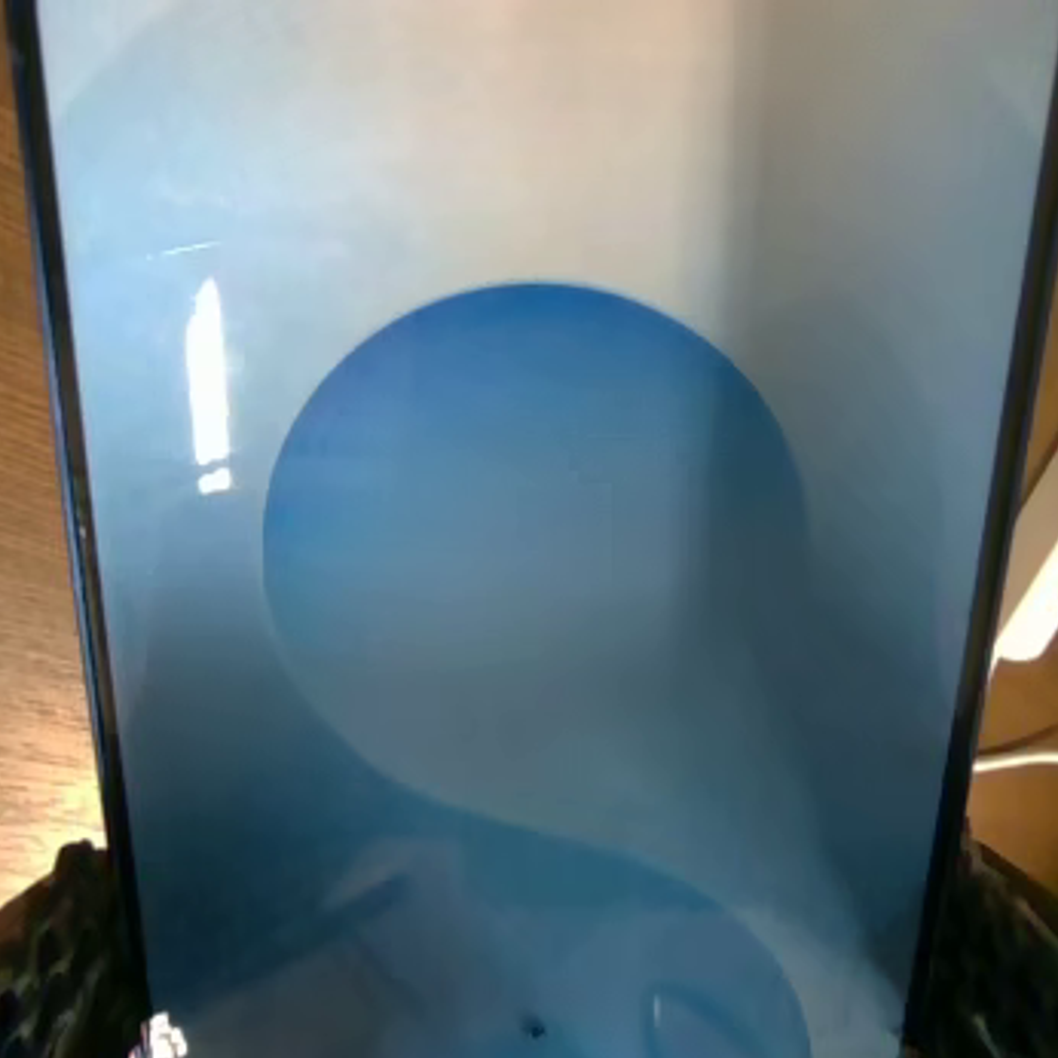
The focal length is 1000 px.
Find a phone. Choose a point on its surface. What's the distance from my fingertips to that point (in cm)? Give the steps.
Where the fingertips would meet: at (530, 903), depth ≈ 9.5 cm
Phone: at (548, 285), depth ≈ 7.3 cm
Forward = object depth - fingertip depth = 7.3 - 9.5 = -2.2 cm
Right of the fingertips ≈ 0.2 cm
Down from the fingertips ≈ -5.3 cm
Straight-line distance = sqrt(forward^2 + right^2 + down^2) = sqrt((-2.2)^2 + 0.2^2 + (-5.3)^2) = 5.7 cm
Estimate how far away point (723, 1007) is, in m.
0.092
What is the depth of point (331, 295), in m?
0.072
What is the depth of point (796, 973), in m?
0.091
